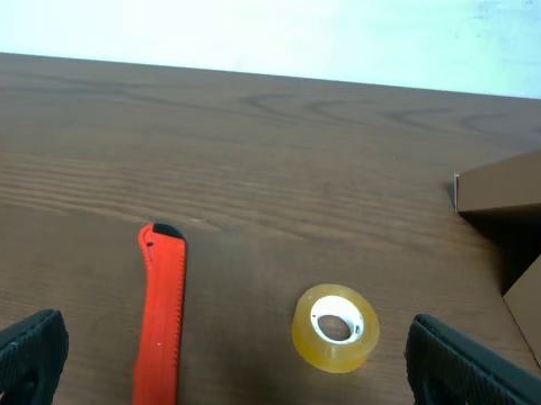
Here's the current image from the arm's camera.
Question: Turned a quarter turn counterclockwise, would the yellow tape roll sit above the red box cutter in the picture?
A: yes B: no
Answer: A

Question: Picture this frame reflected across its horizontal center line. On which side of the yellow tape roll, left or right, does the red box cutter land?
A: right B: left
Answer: B

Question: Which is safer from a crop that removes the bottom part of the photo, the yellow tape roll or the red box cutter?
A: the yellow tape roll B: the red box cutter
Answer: B

